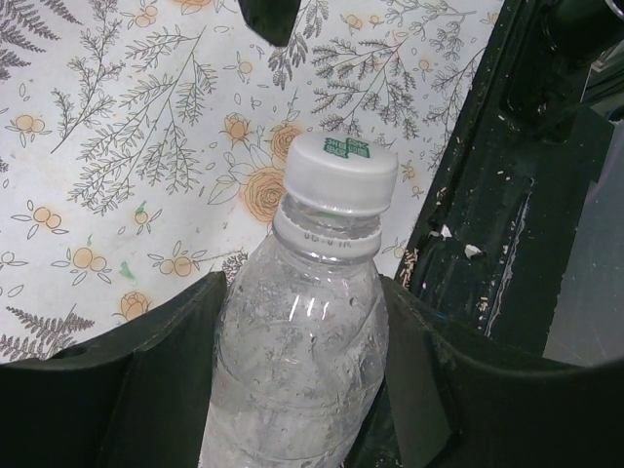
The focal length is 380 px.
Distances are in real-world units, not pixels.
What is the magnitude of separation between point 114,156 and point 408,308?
8.78 inches

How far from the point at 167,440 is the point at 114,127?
0.23 metres

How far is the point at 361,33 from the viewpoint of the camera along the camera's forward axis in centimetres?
30.6

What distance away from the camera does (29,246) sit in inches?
9.16

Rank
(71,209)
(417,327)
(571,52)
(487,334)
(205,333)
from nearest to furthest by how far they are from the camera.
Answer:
(417,327) < (205,333) < (71,209) < (487,334) < (571,52)

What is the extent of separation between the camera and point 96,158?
0.25 m

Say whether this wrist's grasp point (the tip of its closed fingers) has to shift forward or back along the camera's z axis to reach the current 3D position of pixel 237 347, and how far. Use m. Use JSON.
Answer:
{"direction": "back", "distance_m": 0.037}

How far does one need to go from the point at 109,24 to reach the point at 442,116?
0.26 meters

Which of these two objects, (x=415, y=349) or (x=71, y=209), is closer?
(x=415, y=349)

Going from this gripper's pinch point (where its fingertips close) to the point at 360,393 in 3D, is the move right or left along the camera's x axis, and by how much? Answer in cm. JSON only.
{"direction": "right", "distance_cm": 1.8}

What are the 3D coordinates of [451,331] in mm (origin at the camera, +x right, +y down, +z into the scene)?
(35, 22, 90)

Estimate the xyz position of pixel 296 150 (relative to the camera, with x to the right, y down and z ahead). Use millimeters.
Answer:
(-2, -22, 96)

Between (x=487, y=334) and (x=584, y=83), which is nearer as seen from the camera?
(x=487, y=334)

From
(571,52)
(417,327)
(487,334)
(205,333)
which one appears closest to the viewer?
(417,327)

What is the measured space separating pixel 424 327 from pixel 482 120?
29.2 cm

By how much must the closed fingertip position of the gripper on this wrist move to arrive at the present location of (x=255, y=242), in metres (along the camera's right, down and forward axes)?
(-0.032, -0.015, 0.116)

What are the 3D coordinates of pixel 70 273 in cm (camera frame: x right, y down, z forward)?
(-14.5, 2.2, 23.6)

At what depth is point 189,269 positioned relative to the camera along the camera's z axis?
0.25 metres

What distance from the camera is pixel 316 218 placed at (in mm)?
98

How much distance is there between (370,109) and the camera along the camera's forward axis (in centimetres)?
29.9

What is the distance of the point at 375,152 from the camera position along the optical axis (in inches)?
3.95

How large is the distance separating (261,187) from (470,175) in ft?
0.58

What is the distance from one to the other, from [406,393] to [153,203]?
205 mm

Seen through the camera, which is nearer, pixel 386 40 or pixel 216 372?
pixel 216 372

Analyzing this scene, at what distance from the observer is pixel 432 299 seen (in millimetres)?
295

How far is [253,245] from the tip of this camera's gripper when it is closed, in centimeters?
12.0

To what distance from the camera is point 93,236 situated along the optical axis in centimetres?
24.2
